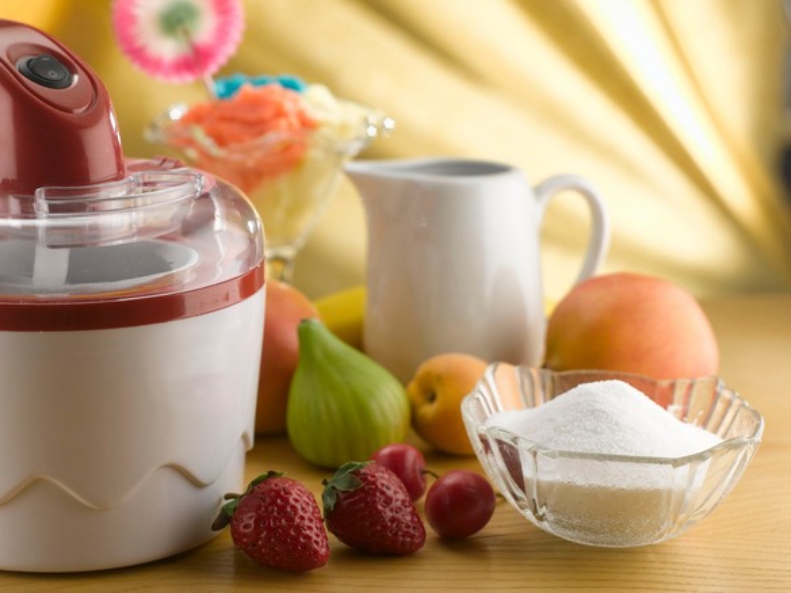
The glass bowl of sugar at (610, 450) is at a depth of eighty-seven centimetres.
Measured from the camera, the surface at (27, 474) is eighty-four centimetres away.
Measured from the camera, the clear lid at (61, 237) is eighty-four centimetres away.
Straight-line distance, the clear lid at (61, 237) to the glass bowl of sugar at (610, 450): twenty-five centimetres.
